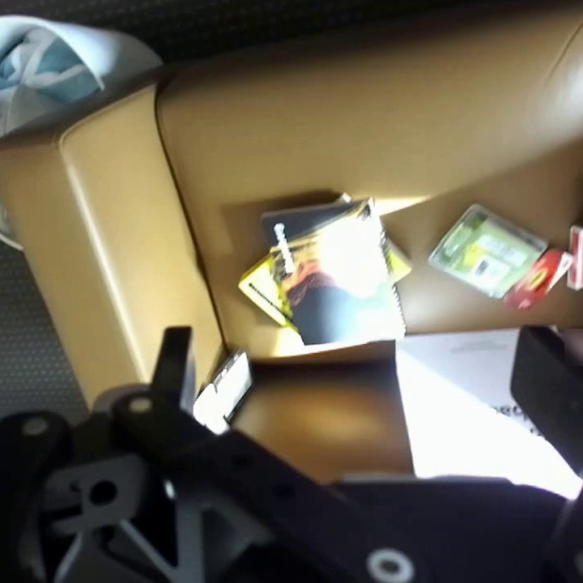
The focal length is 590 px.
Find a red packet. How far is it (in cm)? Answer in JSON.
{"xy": [538, 278], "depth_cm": 78.9}
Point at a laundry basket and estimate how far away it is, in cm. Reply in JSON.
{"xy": [123, 60], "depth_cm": 102.2}
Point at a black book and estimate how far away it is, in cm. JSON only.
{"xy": [337, 284], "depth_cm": 82.0}
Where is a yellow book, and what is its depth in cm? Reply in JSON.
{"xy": [262, 289], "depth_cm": 87.8}
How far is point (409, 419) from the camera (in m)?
0.836
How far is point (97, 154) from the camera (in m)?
0.682
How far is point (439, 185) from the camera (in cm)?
77.7
